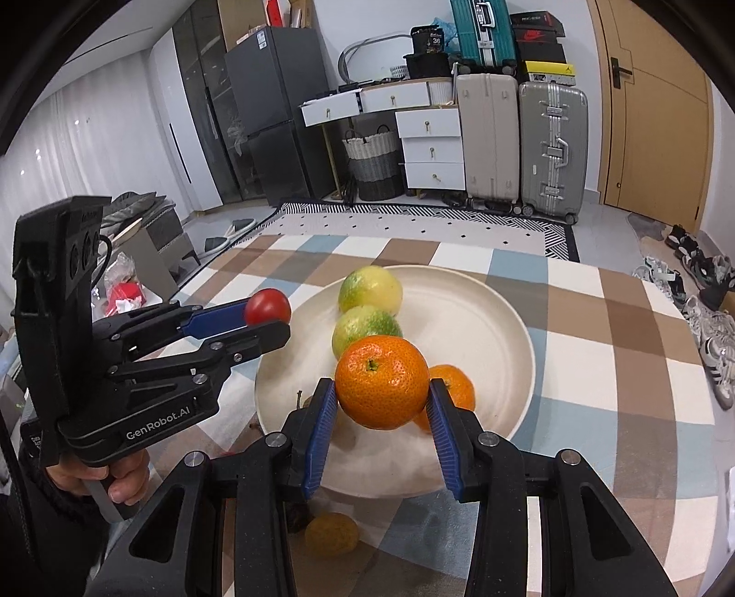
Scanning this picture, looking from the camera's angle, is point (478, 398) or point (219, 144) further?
point (219, 144)

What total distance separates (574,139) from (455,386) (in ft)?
5.492

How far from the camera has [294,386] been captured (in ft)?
0.774

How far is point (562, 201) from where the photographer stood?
132.5cm

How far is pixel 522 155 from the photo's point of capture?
128.4 cm

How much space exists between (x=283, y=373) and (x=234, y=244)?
2109mm

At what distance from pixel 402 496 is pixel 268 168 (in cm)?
267.7

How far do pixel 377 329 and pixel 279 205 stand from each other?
2606mm

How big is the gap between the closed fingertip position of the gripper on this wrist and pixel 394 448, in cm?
8.4

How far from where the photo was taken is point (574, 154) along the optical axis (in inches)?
43.01

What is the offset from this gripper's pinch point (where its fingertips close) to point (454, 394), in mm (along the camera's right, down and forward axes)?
(45, 13, 41)

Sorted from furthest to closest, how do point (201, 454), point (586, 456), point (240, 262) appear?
point (240, 262) > point (586, 456) > point (201, 454)

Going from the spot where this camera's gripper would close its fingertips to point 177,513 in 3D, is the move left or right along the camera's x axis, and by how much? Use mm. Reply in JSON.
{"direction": "left", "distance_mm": 56}

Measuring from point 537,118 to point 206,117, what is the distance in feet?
10.212

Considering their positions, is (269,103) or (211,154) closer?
(269,103)

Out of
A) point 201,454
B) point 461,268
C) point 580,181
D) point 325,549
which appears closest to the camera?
point 201,454

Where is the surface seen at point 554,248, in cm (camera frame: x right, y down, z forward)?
(91.4, -36.6, 125.5)

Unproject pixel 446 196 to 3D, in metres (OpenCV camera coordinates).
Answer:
(0.452, -0.832, 1.782)

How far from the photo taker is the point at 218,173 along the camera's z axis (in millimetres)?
2590

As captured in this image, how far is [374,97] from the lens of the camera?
4.648 ft

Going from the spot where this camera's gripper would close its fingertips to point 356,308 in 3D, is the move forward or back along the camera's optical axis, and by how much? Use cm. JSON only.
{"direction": "forward", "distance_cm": 9.0}

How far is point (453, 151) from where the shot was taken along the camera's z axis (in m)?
1.521

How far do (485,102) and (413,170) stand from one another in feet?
2.329

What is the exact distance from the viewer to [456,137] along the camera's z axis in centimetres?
143.8

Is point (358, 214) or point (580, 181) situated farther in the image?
point (358, 214)

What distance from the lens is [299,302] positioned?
1.111 feet

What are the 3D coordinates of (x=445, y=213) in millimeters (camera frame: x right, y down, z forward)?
(414, -669, 1701)
